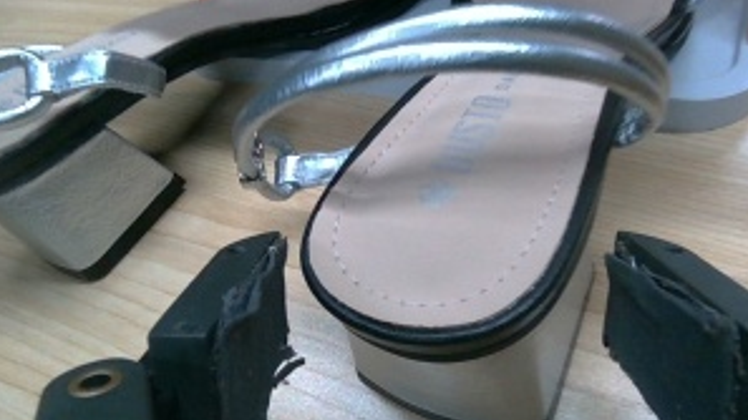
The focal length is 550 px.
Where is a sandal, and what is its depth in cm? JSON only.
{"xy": [447, 265], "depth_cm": 9.2}
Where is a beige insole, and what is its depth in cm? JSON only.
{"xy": [434, 232], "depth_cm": 9.7}
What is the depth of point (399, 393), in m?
0.128
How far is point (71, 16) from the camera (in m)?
0.329
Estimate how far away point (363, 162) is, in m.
0.114
